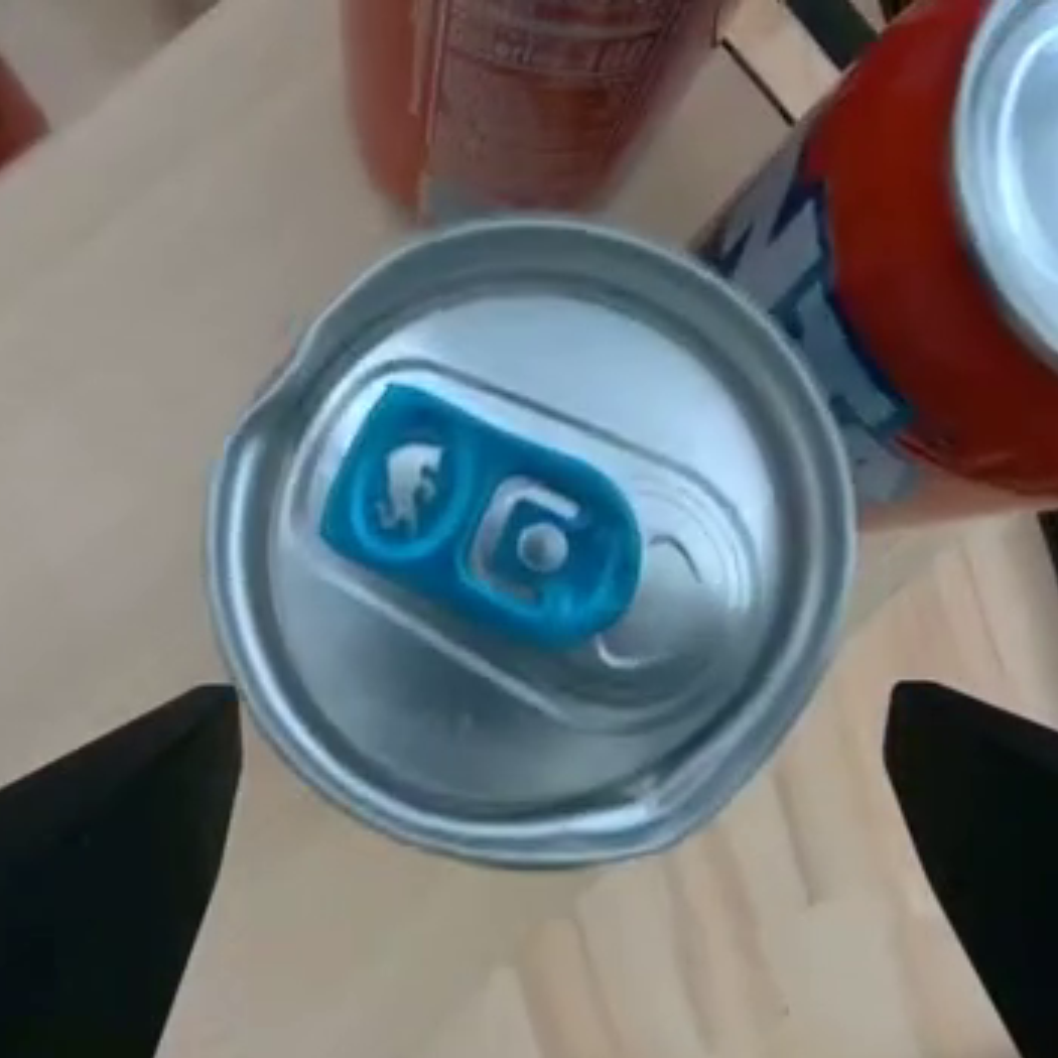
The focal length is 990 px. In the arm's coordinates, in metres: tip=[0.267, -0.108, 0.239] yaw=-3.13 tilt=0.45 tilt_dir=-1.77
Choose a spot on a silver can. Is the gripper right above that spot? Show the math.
Silver can: at (533, 497)
Spot straight below the gripper: (575, 716)
Error right in the picture ≈ -0.006 m
Error up in the picture ≈ 0.023 m
Picture right, in the arm's axes = (cos(yaw), sin(yaw)) = (cos(-3.13), sin(-3.13)) = (-1.000, -0.012)
Picture up, in the arm's axes = (-sin(yaw), cos(yaw)) = (0.012, -1.000)
Move = error right * picture right + error up * picture up = -0.006 * (-1.000, -0.012) + 0.023 * (0.012, -1.000) = (0.006, -0.023) m
Target = tip + move = (0.267, -0.108) + (0.006, -0.023) = (0.273, -0.131) m
Distance to move = sqrt(0.006^2 + (-0.023)^2) = 0.024 m
Lined up (within 0.02 m)? 0.024 >= 0.02, so no
